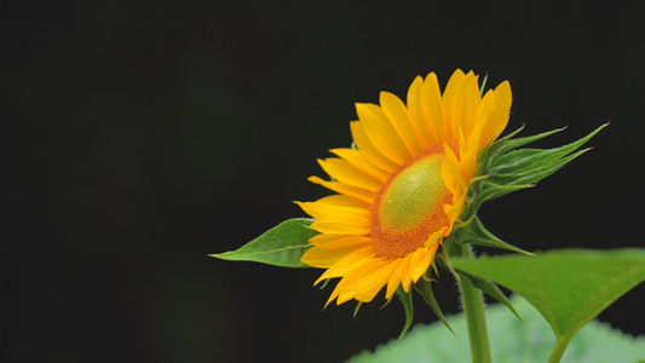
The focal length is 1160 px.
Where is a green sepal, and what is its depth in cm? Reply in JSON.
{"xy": [518, 166], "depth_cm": 60.2}
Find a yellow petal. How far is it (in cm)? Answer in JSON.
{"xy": [333, 251], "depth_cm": 64.1}
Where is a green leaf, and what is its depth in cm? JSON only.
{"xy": [276, 245], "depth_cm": 62.3}
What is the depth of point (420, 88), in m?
0.648
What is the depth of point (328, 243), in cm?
63.8
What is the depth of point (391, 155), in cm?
67.6
